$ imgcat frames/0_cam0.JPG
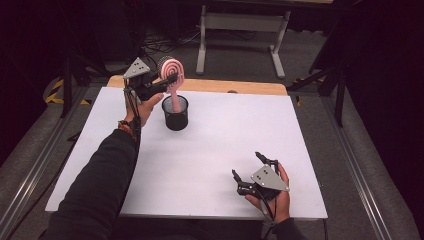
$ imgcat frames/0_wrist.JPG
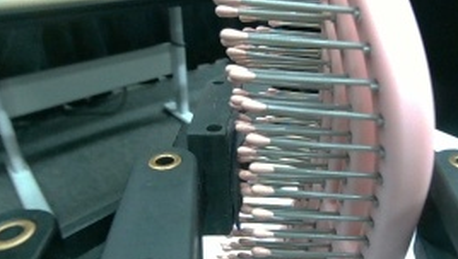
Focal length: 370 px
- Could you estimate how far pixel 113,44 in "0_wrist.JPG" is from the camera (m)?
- 1.91 meters
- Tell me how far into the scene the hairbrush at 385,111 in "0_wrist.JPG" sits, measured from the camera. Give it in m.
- 0.07 meters
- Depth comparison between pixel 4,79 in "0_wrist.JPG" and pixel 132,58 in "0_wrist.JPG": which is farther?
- pixel 132,58 in "0_wrist.JPG"
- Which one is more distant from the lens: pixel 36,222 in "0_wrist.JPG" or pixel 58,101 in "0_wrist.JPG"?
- pixel 58,101 in "0_wrist.JPG"
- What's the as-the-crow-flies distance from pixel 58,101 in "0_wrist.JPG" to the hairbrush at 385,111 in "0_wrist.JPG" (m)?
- 1.68 meters
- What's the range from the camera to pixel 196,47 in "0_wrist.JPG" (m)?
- 2.37 meters
